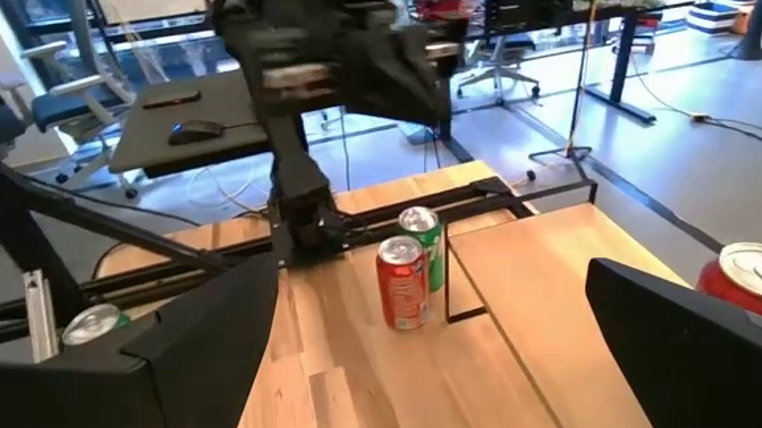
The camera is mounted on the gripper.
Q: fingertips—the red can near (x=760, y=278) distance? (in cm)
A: 26.0
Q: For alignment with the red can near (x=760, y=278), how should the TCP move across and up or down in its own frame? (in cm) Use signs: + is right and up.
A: [20.9, -8.2]
